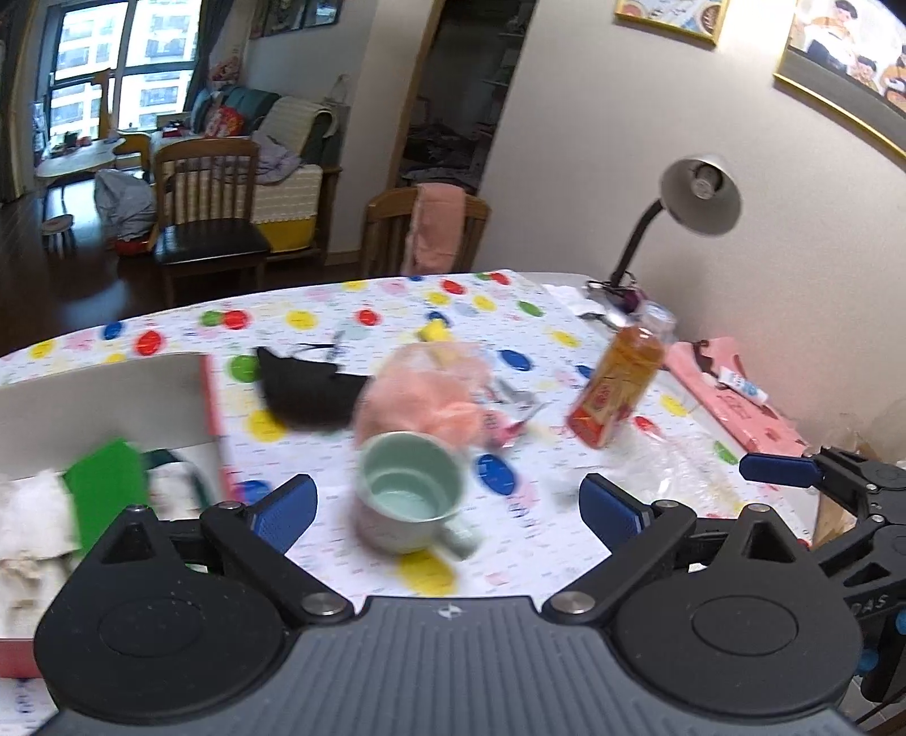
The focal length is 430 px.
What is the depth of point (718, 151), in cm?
68.2
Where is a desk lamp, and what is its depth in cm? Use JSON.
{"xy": [700, 195], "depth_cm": 53.7}
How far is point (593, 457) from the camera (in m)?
0.476
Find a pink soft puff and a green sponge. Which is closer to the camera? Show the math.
Pink soft puff: pixel (423, 392), depth ≈ 37.1 cm
Green sponge: pixel (105, 481), depth ≈ 21.1 cm
Comparison: 21.1 < 37.1
Closer: green sponge
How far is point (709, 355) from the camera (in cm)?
74.4
